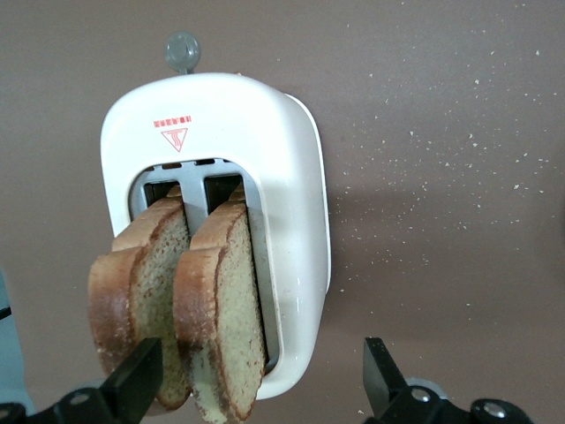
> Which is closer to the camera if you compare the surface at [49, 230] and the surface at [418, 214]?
the surface at [418, 214]
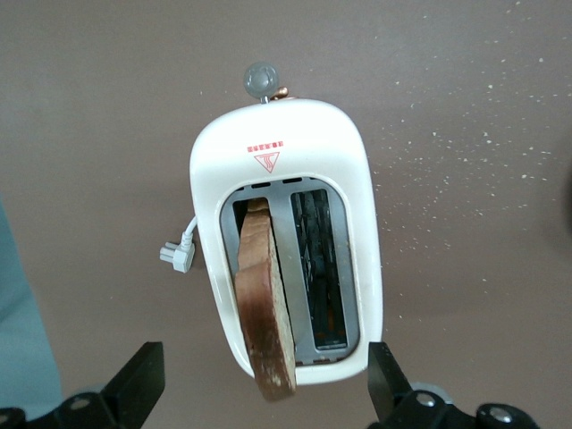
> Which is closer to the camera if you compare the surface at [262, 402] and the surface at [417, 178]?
the surface at [417, 178]
